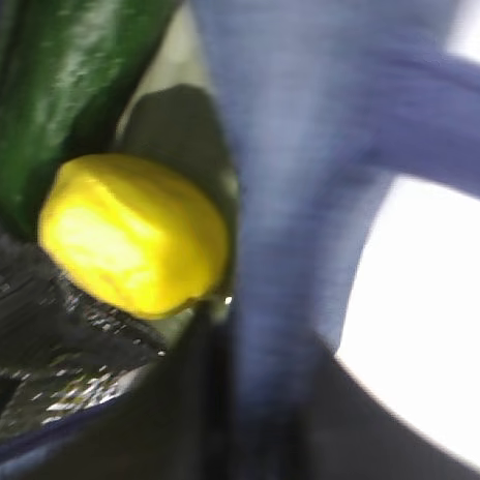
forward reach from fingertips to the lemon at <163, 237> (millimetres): 33
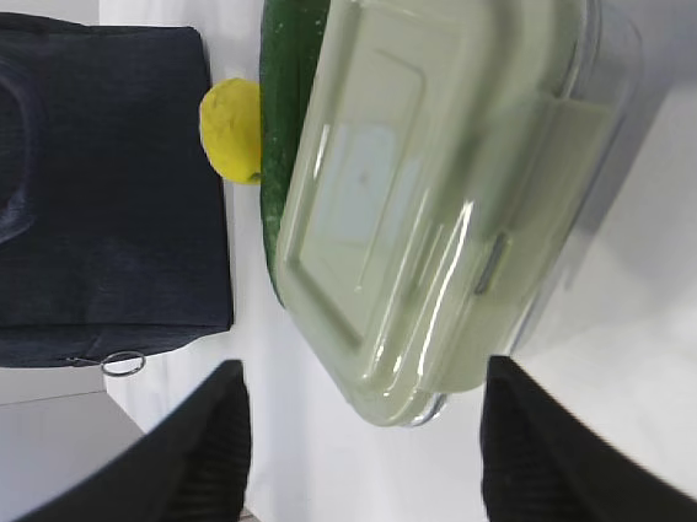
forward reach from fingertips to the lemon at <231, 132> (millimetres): 230
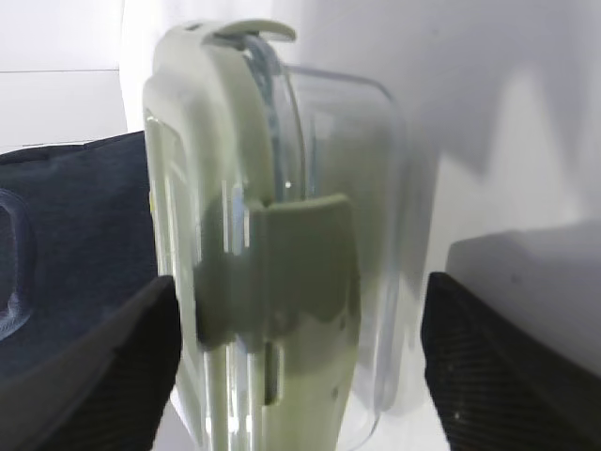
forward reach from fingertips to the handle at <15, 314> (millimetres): 154
